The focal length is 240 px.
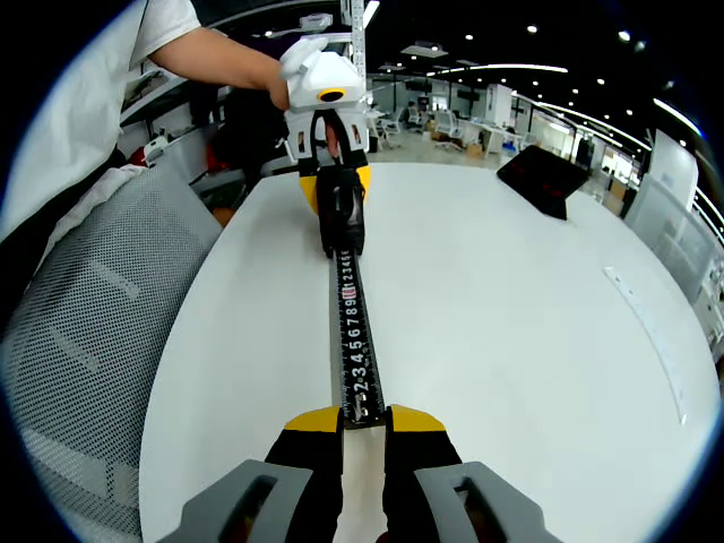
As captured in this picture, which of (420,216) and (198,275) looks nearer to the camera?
(198,275)

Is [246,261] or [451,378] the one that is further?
[246,261]

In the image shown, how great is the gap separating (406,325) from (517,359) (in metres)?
0.098

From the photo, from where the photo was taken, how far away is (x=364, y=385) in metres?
0.131

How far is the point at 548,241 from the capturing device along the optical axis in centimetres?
28.6

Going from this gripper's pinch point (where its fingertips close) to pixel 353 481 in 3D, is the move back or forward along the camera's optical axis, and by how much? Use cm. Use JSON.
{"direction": "back", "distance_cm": 2.0}

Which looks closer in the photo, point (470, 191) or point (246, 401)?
point (246, 401)

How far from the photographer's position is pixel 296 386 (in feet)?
0.495

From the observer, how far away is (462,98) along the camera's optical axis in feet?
12.856

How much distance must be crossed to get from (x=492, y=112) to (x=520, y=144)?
41.78 inches

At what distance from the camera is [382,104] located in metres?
4.241

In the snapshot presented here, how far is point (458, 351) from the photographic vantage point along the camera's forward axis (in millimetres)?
169

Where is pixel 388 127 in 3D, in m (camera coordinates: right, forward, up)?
(0.479, 4.113, 3.329)

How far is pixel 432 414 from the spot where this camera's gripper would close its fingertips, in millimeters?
45

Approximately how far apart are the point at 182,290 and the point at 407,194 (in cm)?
36.8

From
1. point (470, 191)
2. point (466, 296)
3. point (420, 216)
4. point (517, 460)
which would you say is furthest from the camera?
point (470, 191)

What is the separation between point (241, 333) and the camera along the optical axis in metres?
0.182

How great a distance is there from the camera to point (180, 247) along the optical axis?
24.8cm

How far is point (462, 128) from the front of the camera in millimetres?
3509

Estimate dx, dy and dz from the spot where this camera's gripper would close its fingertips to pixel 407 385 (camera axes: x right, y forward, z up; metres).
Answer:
(0.025, 0.026, -0.003)

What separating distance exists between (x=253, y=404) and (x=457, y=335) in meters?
0.161

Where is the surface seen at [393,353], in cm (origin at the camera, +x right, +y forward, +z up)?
(2.0, 17.0, -4.7)

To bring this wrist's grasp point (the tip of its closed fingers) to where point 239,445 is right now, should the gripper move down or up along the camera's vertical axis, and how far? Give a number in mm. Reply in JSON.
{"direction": "down", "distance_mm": 40}

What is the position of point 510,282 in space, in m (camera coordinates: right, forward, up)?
(0.155, 0.222, 0.007)

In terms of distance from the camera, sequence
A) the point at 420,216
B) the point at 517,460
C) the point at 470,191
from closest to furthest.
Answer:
the point at 517,460, the point at 420,216, the point at 470,191

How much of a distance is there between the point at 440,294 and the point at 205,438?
8.93 inches

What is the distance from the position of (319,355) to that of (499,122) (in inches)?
233.07
